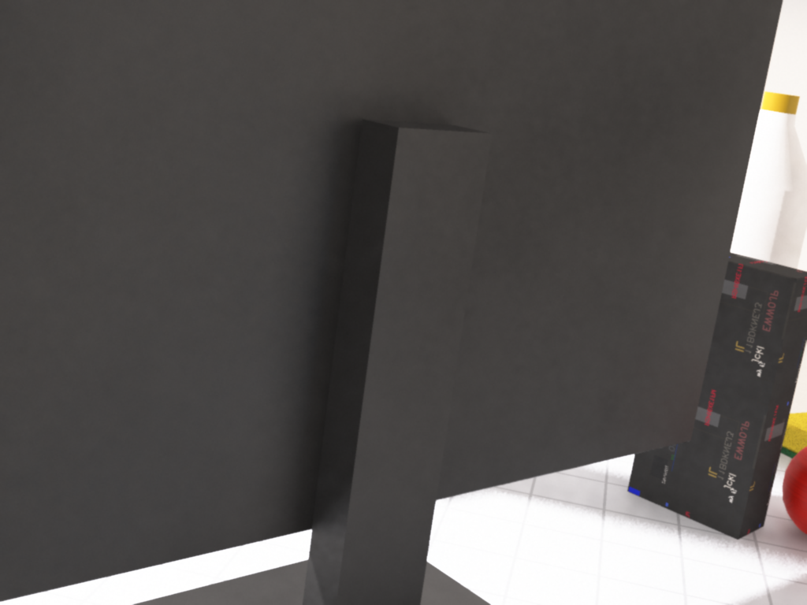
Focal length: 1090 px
What's the range from the camera to the box at <736, 404> in meters? Answer: 0.773m.
What is the depth value of the spot at <444, 486> in meters? Answer: 0.576m.
Is the spot at <220, 54> further away from the camera than the spot at <778, 476>? True or false? Answer: False.
Estimate the true distance between the spot at <778, 476> and the box at <736, 404>. Use meters. Answer: 0.184m.
Check if the spot at <757, 178> is closer to camera than the spot at <210, 508>. True or false? Answer: False.
